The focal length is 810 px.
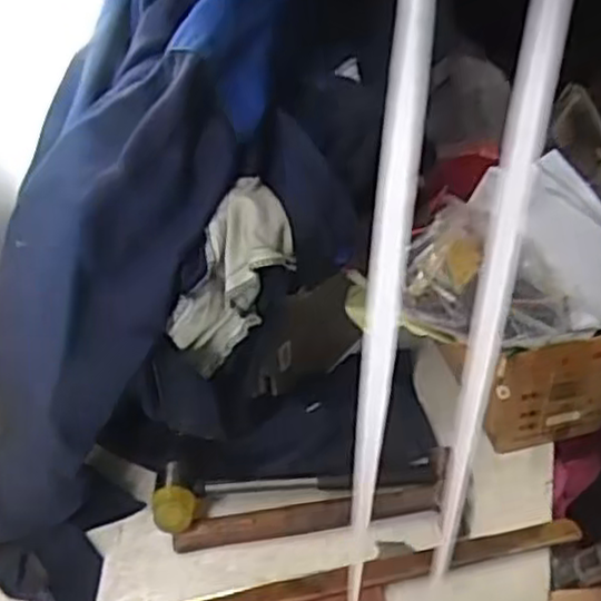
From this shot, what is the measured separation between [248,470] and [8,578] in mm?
206

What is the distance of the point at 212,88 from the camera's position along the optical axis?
0.55 metres

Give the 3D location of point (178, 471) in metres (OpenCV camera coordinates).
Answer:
(-0.102, 0.143, 0.677)

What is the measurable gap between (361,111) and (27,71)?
28.67 inches

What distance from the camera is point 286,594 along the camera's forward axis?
2.056ft

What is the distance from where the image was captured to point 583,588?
3.206 feet

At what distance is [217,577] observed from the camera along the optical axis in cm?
65.3

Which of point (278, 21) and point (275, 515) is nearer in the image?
point (278, 21)

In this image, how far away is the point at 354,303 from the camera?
27.94 inches

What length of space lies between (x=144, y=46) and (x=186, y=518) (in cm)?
36.2

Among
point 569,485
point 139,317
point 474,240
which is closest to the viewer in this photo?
point 139,317

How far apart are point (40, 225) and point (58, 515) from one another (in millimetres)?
255

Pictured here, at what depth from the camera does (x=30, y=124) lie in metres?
1.34

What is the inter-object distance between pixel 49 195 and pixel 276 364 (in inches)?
10.07

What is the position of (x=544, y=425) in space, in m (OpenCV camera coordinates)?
(0.216, 0.111, 0.705)

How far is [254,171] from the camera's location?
578 mm

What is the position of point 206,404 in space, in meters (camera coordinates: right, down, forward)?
(-0.072, 0.080, 0.624)

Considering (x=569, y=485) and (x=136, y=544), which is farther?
(x=569, y=485)

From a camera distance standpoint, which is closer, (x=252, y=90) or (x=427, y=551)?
(x=252, y=90)

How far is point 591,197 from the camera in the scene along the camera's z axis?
0.65 m

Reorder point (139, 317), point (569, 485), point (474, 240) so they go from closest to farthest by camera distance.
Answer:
point (139, 317) → point (474, 240) → point (569, 485)

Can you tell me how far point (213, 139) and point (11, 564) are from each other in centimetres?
36.7

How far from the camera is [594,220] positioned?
25.63 inches
